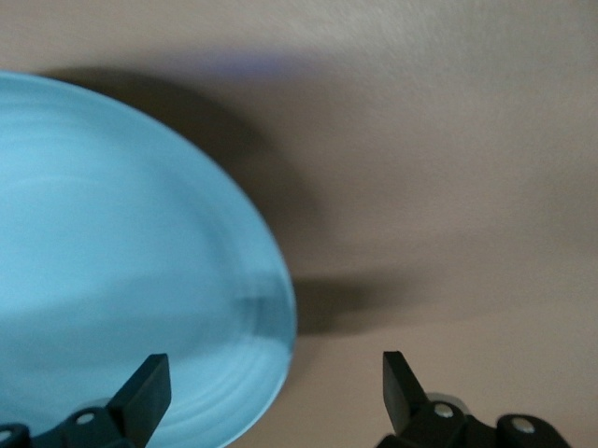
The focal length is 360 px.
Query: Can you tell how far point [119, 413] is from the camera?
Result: 0.112 m
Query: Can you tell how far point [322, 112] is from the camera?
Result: 0.145 m
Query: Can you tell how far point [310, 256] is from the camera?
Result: 0.171 m
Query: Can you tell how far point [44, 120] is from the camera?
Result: 0.141 m
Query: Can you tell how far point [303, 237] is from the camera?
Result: 0.167 m
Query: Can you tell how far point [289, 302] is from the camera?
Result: 0.165 m
